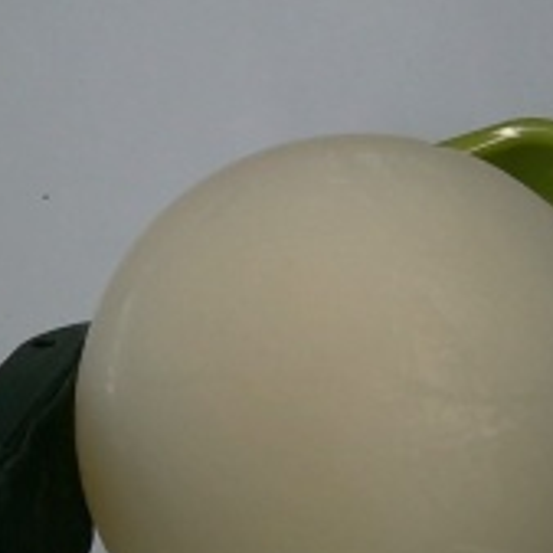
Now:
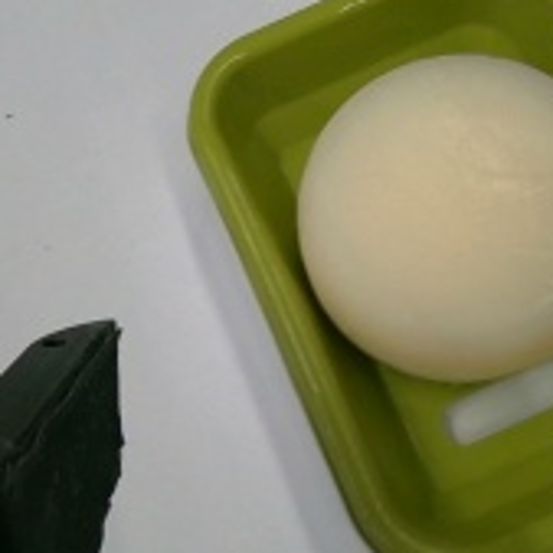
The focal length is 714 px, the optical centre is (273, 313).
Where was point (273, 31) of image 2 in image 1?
hidden
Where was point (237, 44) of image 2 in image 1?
hidden
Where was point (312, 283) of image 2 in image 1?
hidden
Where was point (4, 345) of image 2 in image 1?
hidden
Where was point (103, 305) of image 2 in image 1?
hidden
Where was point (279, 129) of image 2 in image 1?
hidden
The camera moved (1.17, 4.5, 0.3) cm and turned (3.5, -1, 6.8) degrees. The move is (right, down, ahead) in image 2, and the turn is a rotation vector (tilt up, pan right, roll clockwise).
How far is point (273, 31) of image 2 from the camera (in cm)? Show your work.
Match in image 1: hidden, so can't triangulate
Depth by eye ≈ 16.6 cm
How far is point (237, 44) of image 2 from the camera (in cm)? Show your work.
Match in image 1: hidden, so can't triangulate
Depth by eye ≈ 16.7 cm
